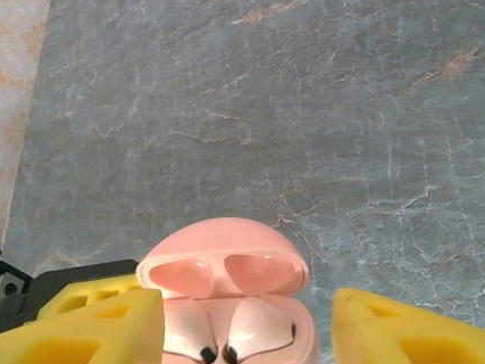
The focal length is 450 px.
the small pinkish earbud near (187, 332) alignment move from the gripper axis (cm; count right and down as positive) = (-1.5, 2.0)
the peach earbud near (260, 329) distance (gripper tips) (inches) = 0.8
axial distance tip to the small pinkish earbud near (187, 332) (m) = 0.011
